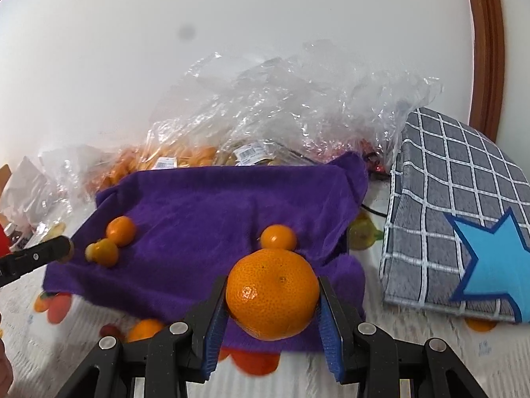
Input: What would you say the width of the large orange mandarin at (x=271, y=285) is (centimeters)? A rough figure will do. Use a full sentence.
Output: To fit around the large orange mandarin at (x=271, y=285), the fingers should spread 4 centimeters.
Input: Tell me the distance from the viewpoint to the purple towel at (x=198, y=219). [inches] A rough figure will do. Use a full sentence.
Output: The purple towel at (x=198, y=219) appears at a camera distance of 12 inches.
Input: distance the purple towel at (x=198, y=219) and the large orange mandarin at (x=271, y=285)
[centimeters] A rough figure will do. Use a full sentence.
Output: As the crow flies, the purple towel at (x=198, y=219) to the large orange mandarin at (x=271, y=285) is 22 centimeters.
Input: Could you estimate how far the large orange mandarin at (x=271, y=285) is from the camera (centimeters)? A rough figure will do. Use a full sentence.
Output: The depth of the large orange mandarin at (x=271, y=285) is 10 centimeters.
